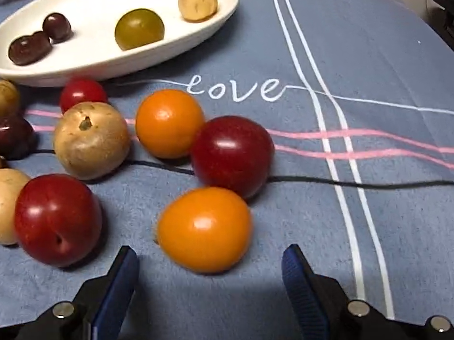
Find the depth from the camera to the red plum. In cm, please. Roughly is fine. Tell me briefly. Approximately 11 cm.
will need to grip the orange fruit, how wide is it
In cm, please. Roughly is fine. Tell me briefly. Something like 4 cm.
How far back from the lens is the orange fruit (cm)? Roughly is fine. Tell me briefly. I'd estimate 11 cm.
